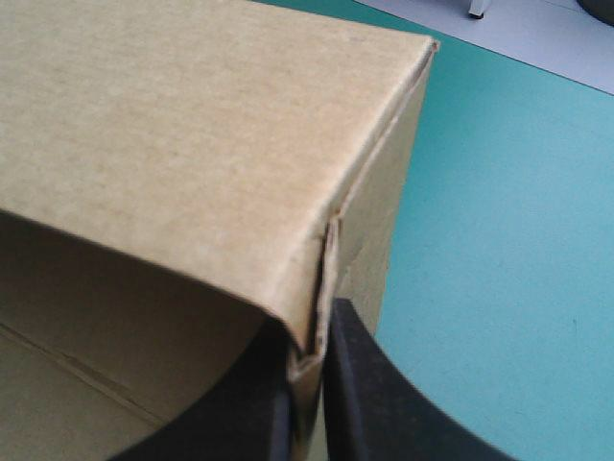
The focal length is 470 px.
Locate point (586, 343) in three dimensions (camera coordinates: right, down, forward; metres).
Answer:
(0.158, 0.076, 0.270)

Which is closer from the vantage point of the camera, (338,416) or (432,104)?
(338,416)

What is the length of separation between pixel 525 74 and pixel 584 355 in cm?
25.1

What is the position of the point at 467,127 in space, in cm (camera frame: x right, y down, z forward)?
(12.9, -6.4, 37.9)

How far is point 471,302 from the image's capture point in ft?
0.945

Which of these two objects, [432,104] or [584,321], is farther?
[432,104]

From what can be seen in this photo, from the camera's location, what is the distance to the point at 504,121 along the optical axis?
382mm

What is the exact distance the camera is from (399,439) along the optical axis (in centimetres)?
6.4

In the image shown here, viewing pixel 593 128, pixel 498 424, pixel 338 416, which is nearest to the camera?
pixel 338 416

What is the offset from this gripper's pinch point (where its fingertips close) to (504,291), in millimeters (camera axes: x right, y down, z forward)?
(120, 19, 169)

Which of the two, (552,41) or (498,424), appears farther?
(552,41)

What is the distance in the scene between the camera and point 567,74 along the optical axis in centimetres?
41.7

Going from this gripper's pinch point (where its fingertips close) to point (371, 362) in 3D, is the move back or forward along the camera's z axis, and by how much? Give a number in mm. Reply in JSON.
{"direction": "back", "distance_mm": 35}

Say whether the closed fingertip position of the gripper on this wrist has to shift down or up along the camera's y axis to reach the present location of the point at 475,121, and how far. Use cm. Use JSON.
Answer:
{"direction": "up", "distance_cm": 10.2}

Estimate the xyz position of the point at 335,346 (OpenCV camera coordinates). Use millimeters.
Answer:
(6, 27, 94)

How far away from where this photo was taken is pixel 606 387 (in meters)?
0.255

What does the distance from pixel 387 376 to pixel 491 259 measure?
9.67 inches

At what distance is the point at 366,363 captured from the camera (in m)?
0.087

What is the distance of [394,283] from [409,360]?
0.158 ft

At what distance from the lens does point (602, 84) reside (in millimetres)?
409

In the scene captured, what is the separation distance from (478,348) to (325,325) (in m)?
0.208

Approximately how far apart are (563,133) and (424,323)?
0.667ft

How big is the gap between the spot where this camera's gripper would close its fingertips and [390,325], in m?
0.170

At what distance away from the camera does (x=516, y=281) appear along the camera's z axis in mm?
295

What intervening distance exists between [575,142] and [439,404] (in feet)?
0.766

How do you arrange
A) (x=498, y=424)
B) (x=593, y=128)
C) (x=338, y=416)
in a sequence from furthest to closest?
(x=593, y=128)
(x=498, y=424)
(x=338, y=416)

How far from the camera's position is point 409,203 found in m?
0.335
